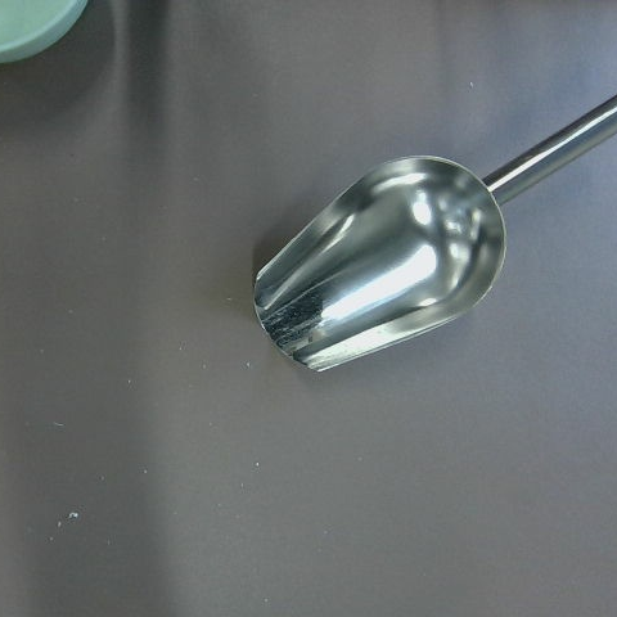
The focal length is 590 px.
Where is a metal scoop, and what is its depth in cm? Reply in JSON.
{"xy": [384, 265], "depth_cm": 34.4}
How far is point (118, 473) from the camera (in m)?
0.37
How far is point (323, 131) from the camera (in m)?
0.37
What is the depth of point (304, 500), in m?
0.37
